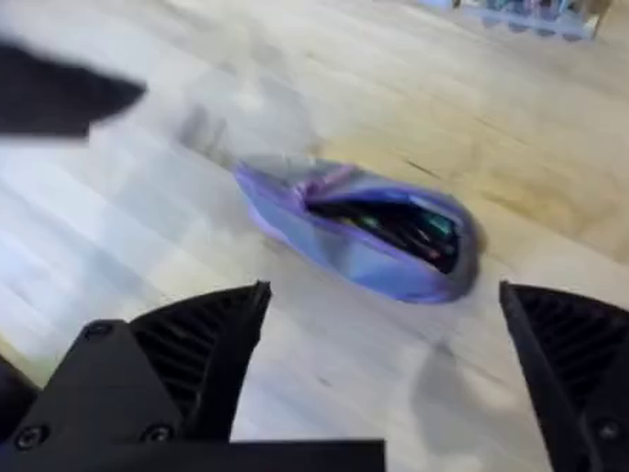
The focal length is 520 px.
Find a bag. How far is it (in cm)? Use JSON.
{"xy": [380, 228], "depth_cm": 40.3}
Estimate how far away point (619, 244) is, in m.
0.42
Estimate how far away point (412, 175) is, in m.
0.48
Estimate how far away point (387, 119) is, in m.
0.50
